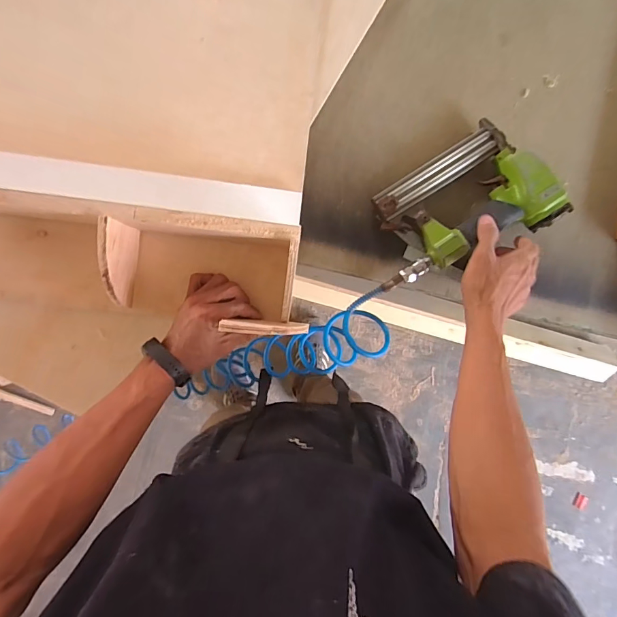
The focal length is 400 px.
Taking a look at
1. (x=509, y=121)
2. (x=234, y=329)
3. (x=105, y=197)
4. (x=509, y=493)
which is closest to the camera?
(x=509, y=493)

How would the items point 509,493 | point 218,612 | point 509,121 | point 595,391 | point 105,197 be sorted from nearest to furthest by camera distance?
point 218,612 → point 509,493 → point 105,197 → point 509,121 → point 595,391

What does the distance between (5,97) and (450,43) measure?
59.3 cm

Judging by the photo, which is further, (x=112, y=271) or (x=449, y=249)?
(x=449, y=249)

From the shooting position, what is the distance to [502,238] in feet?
1.875

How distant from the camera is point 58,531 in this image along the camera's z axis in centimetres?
34.5

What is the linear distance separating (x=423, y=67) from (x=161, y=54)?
1.174ft

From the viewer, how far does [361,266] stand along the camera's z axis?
554 millimetres

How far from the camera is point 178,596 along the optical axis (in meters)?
0.274

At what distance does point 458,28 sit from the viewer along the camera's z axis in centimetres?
55.5

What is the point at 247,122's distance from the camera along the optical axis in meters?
0.528

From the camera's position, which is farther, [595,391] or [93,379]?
[595,391]

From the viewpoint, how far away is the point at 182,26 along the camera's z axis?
0.517 meters

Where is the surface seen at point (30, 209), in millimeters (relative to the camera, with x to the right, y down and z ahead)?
(-285, -103, 420)

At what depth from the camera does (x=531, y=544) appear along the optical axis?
0.326 m

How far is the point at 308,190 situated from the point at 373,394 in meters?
0.956

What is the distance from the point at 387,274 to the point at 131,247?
0.334 m

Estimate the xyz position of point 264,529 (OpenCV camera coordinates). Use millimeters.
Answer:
(-34, 175, 325)

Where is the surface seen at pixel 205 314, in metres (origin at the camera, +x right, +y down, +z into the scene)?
(-0.116, 0.006, 0.458)

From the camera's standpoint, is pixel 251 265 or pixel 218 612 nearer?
pixel 218 612

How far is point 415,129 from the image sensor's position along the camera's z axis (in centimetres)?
55.8

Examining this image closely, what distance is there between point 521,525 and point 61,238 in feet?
1.929

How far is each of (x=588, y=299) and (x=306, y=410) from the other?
0.453 metres
